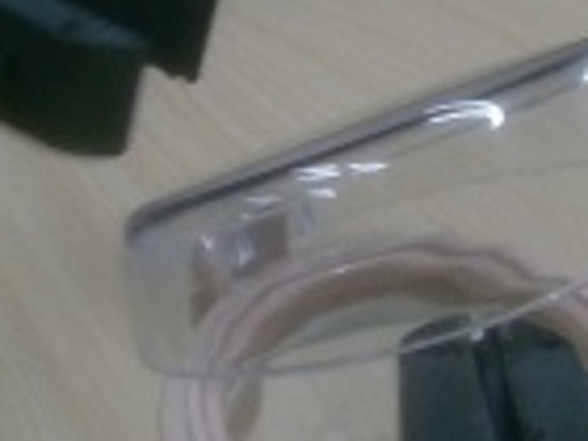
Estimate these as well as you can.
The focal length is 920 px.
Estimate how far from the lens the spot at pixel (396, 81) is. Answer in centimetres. Maybe 42.8 centimetres.
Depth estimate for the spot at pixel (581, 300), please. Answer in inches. Estimated at 5.8 inches.
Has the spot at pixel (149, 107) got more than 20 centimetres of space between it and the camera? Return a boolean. true
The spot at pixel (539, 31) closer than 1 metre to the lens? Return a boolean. true
